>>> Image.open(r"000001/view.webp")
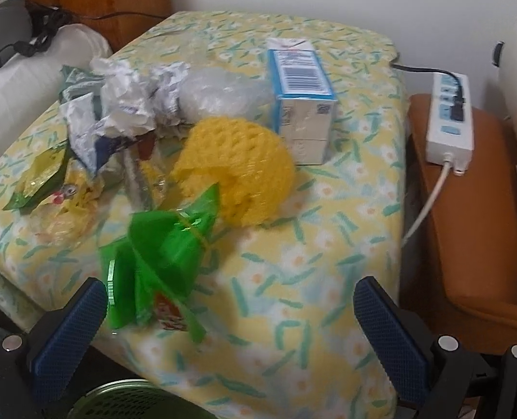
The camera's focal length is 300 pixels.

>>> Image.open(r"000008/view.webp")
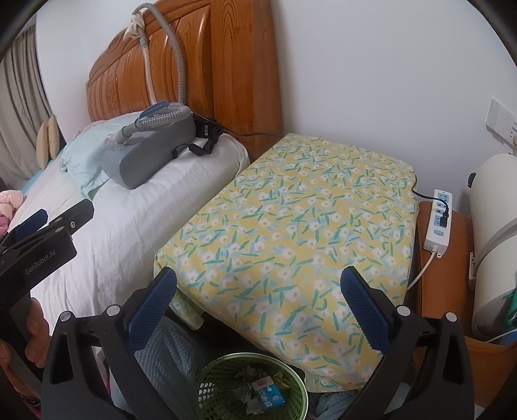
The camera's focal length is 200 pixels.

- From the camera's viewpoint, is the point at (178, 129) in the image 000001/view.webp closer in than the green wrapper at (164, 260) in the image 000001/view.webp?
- no
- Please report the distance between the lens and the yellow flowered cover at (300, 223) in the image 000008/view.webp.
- The distance between the lens and the yellow flowered cover at (300, 223) in the image 000008/view.webp is 34.1 cm.
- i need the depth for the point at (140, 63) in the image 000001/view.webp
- The distance between the lens and the point at (140, 63) in the image 000001/view.webp is 33.6 cm.
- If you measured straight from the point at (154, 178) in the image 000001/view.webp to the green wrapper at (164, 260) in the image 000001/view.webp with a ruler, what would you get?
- The segment joining the point at (154, 178) in the image 000001/view.webp and the green wrapper at (164, 260) in the image 000001/view.webp has a length of 6.6 cm.
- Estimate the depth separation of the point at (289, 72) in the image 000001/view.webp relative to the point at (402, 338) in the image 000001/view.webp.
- With the point at (402, 338) in the image 000001/view.webp set to zero depth, the point at (289, 72) in the image 000001/view.webp sits at 12.5 cm.
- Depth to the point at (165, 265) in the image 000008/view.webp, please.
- From the lens, the point at (165, 265) in the image 000008/view.webp is about 32.0 cm away.
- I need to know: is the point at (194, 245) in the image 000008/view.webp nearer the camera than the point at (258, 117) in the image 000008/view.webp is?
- yes
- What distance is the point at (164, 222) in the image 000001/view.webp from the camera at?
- The point at (164, 222) in the image 000001/view.webp is at a depth of 15.2 cm.
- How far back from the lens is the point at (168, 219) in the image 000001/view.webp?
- The camera sees the point at (168, 219) in the image 000001/view.webp at a depth of 15.4 cm.
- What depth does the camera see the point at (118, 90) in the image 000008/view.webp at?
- The point at (118, 90) in the image 000008/view.webp is at a depth of 65.3 cm.
